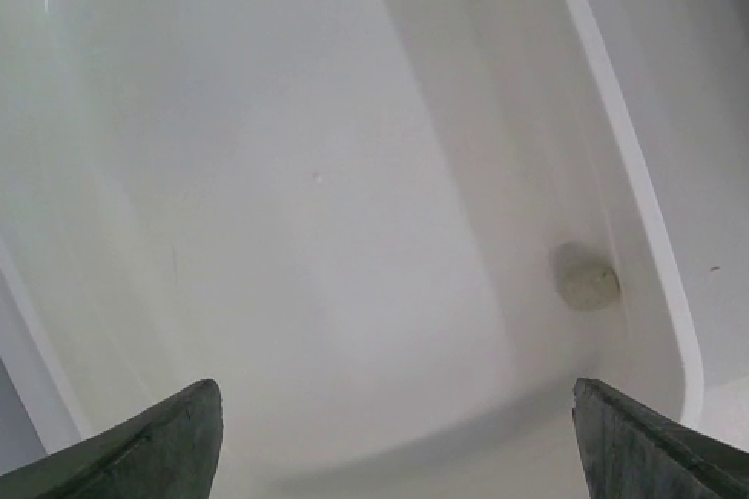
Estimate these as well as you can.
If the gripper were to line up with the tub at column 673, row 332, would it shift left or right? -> right
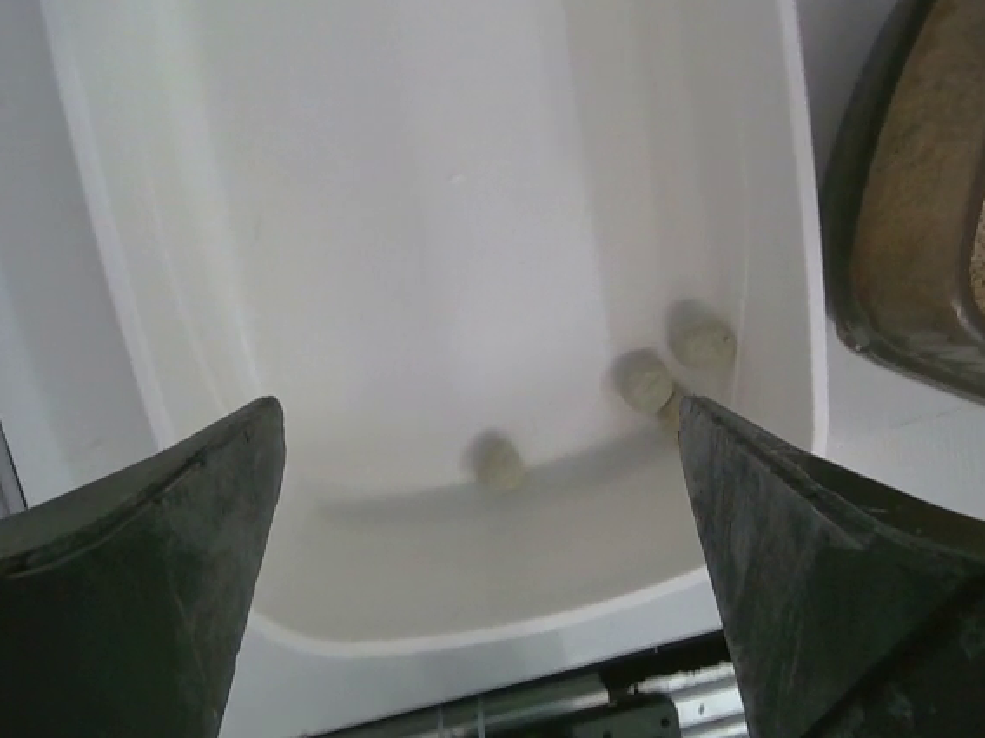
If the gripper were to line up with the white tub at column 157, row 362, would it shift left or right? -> left
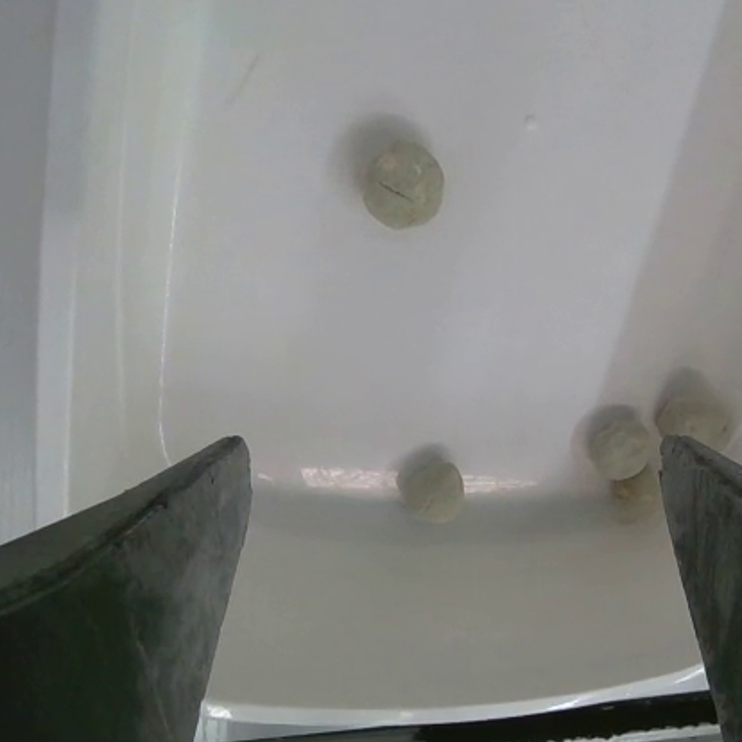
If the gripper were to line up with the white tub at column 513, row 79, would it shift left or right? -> right
